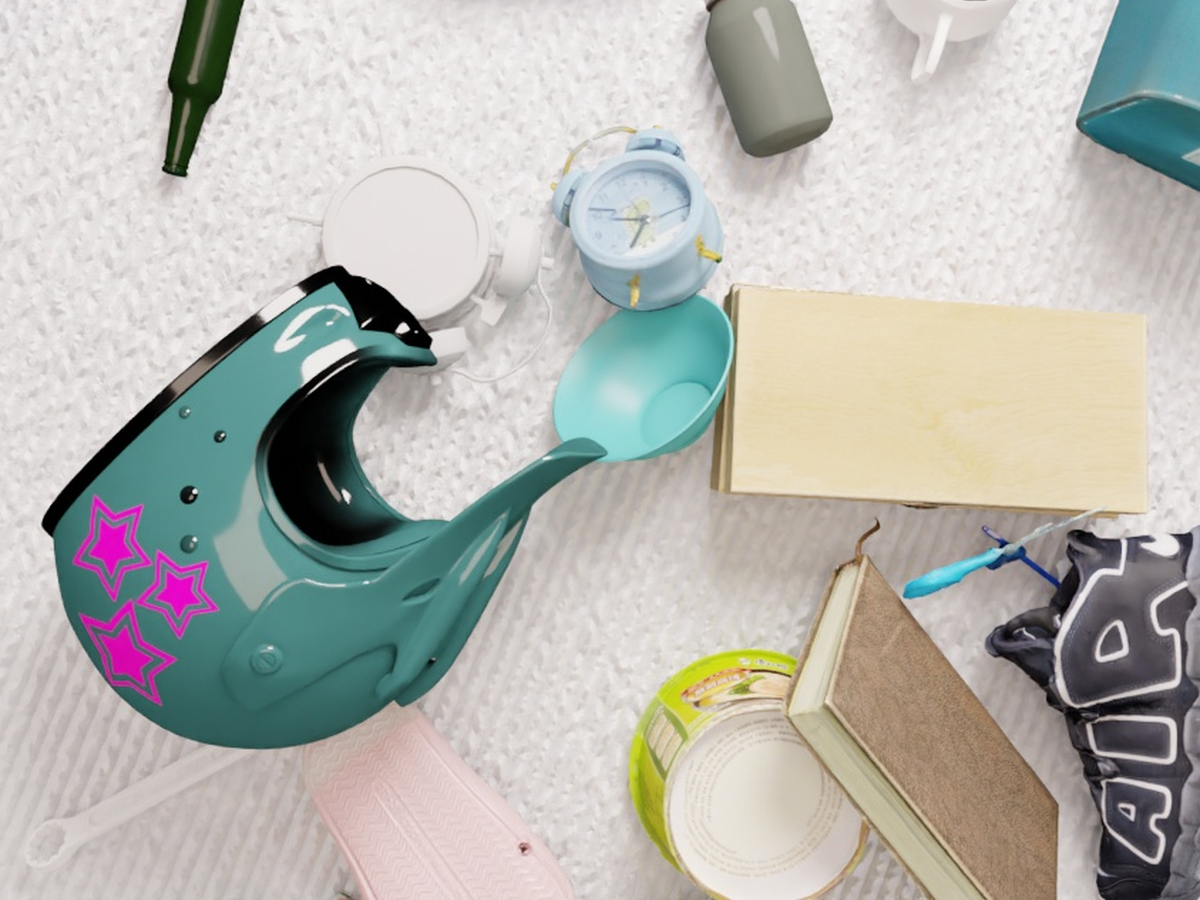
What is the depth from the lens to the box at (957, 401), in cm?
78.6
